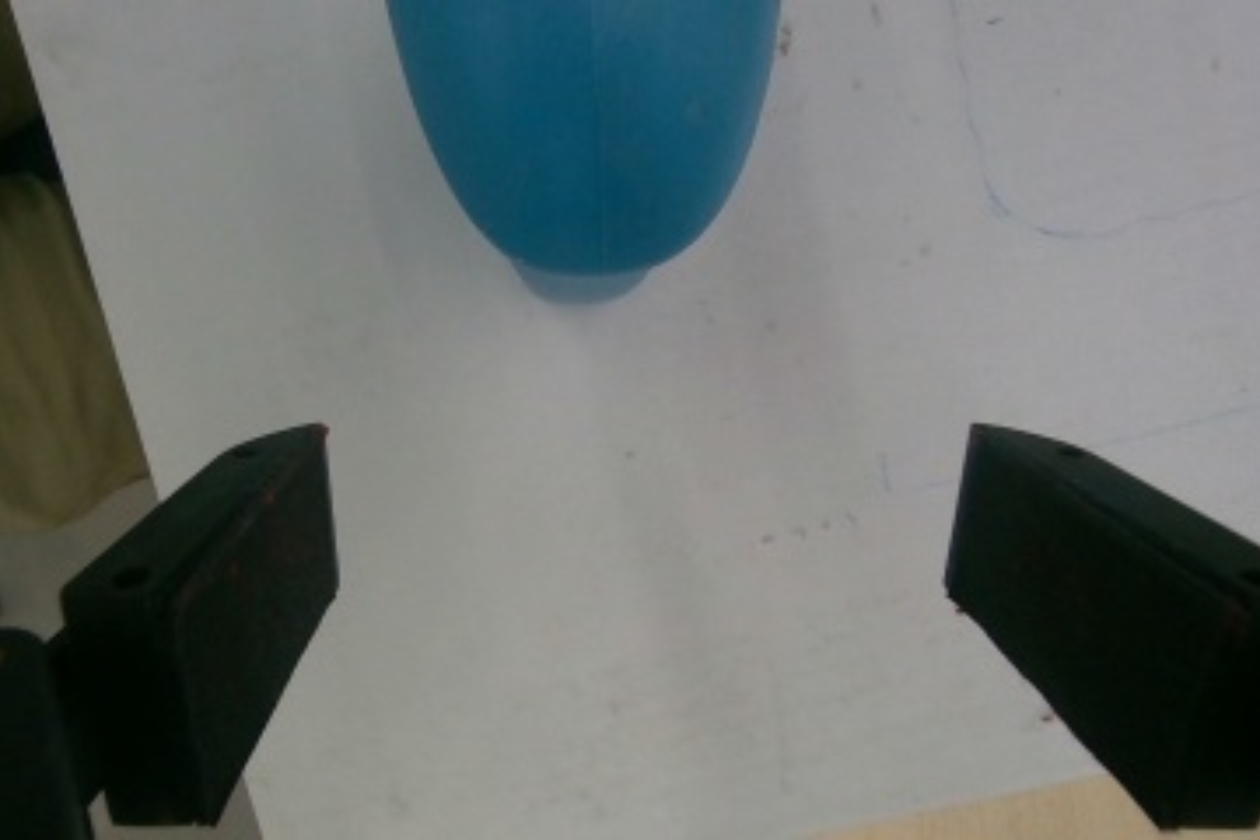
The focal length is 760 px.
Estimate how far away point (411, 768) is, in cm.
27.7
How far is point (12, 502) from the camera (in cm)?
36.4
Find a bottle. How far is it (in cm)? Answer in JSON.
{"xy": [589, 120], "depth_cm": 9.4}
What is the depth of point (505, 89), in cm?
9.3
